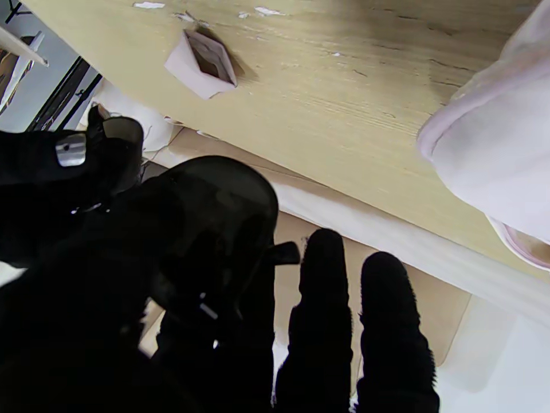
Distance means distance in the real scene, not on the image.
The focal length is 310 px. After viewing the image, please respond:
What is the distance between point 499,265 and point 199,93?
51.9cm

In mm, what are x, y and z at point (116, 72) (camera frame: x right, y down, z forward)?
(-407, -343, 763)

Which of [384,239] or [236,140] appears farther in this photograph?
[236,140]

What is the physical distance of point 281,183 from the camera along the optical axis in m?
0.636

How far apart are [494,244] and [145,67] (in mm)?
647

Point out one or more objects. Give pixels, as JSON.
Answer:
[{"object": "lens", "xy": [221, 212]}]

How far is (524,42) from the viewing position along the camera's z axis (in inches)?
5.69

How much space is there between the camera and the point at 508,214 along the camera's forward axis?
0.711 ft

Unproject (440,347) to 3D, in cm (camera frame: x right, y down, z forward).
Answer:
(21.7, 18.8, 43.8)

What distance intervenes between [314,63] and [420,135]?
0.544 ft

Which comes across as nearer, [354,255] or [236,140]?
[354,255]

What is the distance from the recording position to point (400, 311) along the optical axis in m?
0.107

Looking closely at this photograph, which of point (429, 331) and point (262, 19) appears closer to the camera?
point (262, 19)

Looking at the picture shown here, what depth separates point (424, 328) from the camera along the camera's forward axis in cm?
45.2

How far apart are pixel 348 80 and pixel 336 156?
0.173 metres

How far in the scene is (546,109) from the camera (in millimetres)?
123

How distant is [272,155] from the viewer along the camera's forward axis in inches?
24.80

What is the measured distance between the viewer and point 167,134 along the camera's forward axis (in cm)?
93.2
